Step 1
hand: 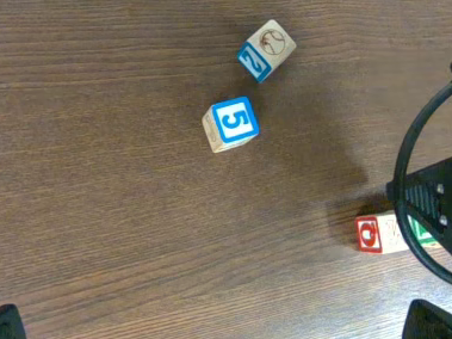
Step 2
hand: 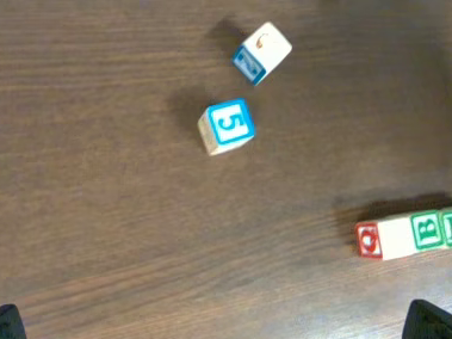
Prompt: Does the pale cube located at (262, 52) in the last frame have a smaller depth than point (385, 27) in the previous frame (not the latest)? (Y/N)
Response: Y.

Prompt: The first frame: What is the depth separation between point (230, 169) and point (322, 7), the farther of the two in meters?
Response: 0.053 m.

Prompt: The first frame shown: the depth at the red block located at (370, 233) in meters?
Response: 0.312 m.

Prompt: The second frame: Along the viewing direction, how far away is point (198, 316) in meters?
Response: 0.283 m.

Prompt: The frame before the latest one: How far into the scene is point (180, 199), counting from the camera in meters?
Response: 0.294 m.

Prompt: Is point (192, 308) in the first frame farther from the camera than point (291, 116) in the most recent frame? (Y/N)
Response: N.

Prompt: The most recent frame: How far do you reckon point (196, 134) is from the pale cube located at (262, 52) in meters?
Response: 0.081 m.

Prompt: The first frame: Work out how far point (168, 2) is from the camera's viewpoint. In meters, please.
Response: 0.321 m.

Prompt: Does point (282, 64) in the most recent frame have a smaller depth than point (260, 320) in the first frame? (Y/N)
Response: N.

